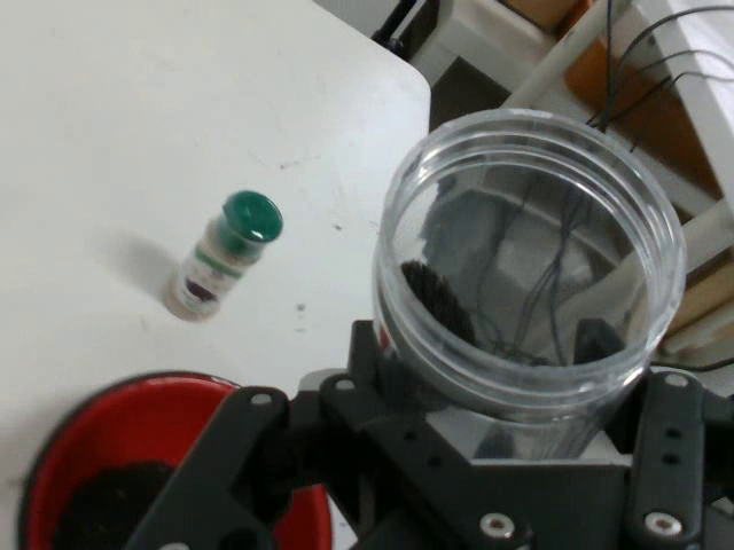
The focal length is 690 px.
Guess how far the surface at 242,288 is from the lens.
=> 500 mm
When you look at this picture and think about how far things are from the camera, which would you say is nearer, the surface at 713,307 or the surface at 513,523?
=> the surface at 513,523
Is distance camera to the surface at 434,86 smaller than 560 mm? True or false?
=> false
